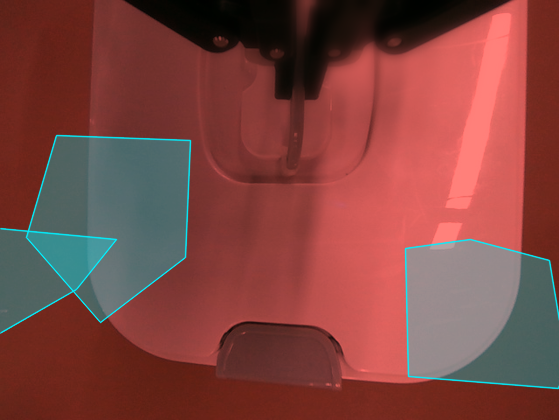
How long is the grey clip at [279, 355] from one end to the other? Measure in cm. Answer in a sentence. In the real world, the longest dimension of the grey clip at [279, 355] is about 6.5cm.
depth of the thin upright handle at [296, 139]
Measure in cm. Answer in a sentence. The scene depth at the thin upright handle at [296, 139] is 17.6cm.
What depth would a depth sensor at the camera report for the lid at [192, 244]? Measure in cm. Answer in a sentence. In camera coordinates, the lid at [192, 244] has a depth of 19.9cm.
